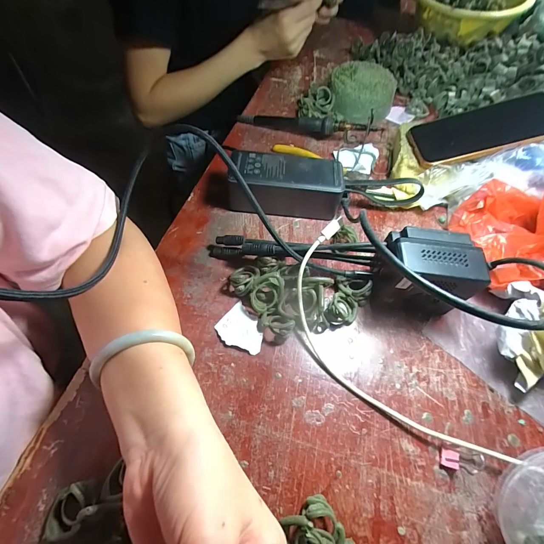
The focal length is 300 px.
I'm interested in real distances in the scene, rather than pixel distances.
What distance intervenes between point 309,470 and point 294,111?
52.1 centimetres

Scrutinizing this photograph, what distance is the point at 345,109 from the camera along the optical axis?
1.605 feet

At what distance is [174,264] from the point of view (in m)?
0.317

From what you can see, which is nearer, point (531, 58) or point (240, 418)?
point (240, 418)

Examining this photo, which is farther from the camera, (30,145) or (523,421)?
(523,421)

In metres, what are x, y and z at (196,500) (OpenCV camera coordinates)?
(-0.035, 0.105, 0.136)

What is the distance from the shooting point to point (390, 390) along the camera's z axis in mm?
265

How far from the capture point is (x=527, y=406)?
0.864 feet

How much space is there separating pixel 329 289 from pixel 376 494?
177 millimetres

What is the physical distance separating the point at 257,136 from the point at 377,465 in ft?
1.443

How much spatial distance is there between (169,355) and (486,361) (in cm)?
28.8

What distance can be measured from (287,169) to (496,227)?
23.8 cm

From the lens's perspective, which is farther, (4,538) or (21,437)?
(21,437)

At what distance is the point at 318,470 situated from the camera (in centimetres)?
22.9

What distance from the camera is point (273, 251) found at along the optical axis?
29.9cm

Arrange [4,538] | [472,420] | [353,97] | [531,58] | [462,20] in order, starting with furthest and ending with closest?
[462,20], [531,58], [353,97], [472,420], [4,538]

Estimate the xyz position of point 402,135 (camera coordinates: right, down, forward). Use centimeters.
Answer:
(18.0, -18.9, 41.1)

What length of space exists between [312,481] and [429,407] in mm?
119

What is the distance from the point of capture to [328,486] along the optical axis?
0.224 meters

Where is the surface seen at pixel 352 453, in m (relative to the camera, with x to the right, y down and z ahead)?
(0.064, 0.145, 0.237)

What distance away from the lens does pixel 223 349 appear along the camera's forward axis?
0.898 ft

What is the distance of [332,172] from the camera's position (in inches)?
13.69

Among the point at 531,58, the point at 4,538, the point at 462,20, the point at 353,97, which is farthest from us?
the point at 462,20
